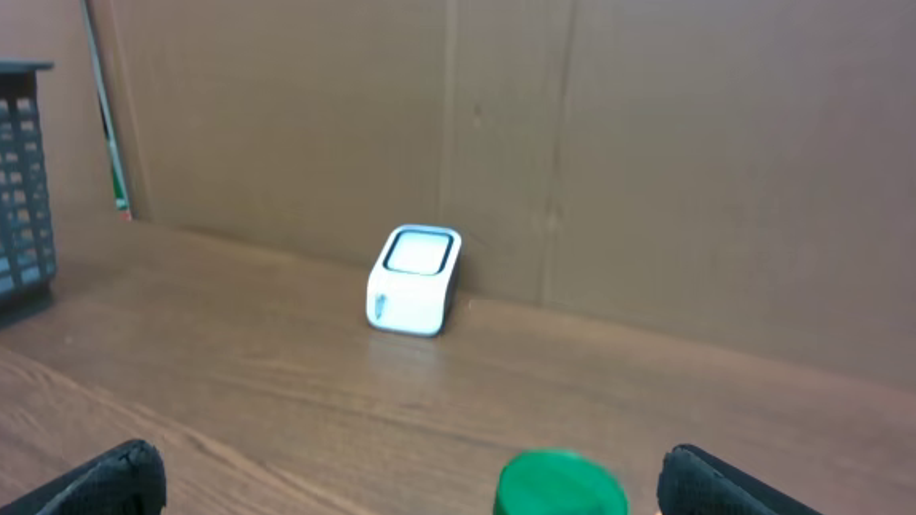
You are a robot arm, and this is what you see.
Prompt: If the white barcode scanner and the green lid were packed in a box in reverse order from how the photo shows them, which side would the white barcode scanner be on, left or right?
Response: right

Prompt: If a person has spotted the white barcode scanner, is looking rightward in the picture the right advice for finding the green lid?
Response: yes

Prompt: If pixels are streamed from the bottom row upward, does the green lid arrive after the white barcode scanner?
Response: no

Prompt: At a constant speed, which of the white barcode scanner or the green lid would the camera reach later if heading straight for it?
Response: the white barcode scanner

